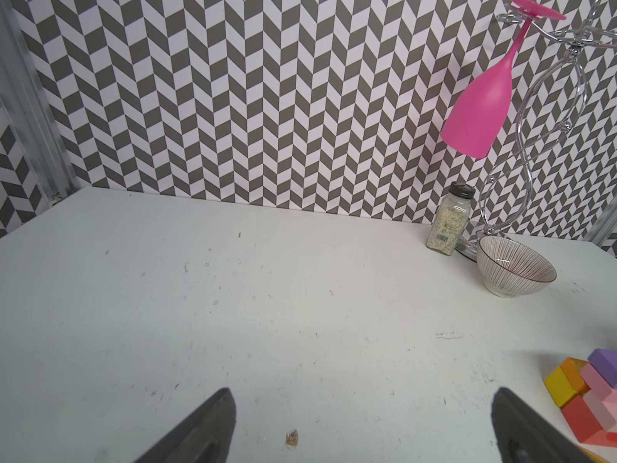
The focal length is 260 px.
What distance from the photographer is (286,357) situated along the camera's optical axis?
0.254m

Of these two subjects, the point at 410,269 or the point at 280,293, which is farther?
the point at 410,269

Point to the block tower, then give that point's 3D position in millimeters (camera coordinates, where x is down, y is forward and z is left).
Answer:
(616,396), at (136, 170, -272)

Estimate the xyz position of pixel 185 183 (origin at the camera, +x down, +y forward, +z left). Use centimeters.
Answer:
(-7.6, 52.9, 21.4)

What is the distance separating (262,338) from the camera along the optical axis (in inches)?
10.67

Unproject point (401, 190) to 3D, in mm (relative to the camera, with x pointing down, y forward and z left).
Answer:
(-81, 539, -205)

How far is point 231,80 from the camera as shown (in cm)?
45.1

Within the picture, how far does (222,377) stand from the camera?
9.29 inches

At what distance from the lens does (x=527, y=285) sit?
301 mm

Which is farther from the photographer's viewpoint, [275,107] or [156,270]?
[275,107]

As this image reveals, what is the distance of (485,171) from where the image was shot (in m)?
0.526

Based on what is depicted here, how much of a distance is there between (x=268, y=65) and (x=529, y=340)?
0.532 metres

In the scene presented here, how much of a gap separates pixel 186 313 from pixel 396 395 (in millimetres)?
226

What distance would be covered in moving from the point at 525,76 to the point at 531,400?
0.528 metres

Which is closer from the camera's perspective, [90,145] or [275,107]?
[275,107]

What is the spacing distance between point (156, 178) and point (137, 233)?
154 millimetres

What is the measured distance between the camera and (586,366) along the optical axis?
0.193 metres

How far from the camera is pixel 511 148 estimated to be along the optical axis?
0.504 meters
